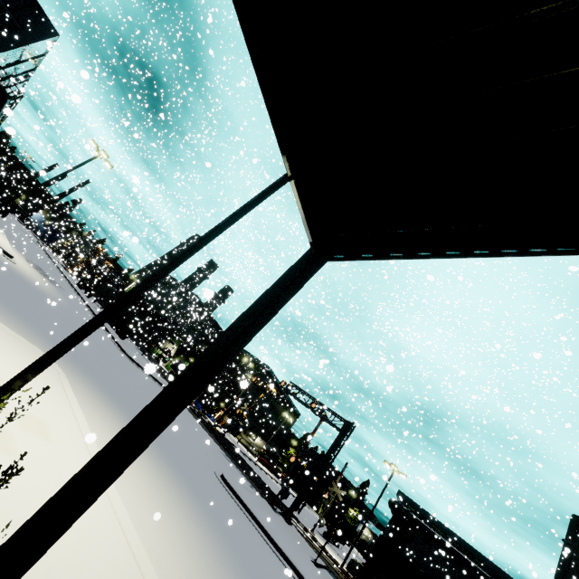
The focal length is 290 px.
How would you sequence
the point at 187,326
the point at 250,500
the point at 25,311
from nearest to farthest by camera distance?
1. the point at 25,311
2. the point at 250,500
3. the point at 187,326

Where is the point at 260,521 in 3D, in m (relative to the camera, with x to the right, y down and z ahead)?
(-1.47, 11.57, 14.43)

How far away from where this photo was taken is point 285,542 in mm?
15406

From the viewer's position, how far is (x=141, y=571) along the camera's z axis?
4566 mm

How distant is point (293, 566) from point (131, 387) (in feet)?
41.2

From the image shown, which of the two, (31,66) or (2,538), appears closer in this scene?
(2,538)

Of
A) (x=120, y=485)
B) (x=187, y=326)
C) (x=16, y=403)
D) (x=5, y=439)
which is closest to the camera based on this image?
(x=5, y=439)

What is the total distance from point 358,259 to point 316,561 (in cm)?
2168

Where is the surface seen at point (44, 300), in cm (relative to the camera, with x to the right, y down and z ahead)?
(-1504, 70, 1780)

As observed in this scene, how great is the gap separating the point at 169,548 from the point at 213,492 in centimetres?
773

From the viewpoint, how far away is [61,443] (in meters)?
5.75

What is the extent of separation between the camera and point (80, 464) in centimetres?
566

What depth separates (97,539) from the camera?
14.3 ft

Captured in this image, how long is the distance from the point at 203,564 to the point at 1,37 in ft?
129

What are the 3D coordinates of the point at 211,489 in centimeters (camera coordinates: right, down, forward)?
(-358, 917, 1324)

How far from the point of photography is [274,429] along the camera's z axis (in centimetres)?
7338

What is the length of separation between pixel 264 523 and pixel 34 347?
541 inches

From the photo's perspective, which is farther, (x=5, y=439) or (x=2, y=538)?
(x=5, y=439)

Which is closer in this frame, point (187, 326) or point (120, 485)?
point (120, 485)

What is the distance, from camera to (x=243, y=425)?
64.1 metres

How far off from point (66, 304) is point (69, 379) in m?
17.6

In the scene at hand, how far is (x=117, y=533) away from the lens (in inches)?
192

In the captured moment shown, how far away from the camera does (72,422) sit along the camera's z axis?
689 cm
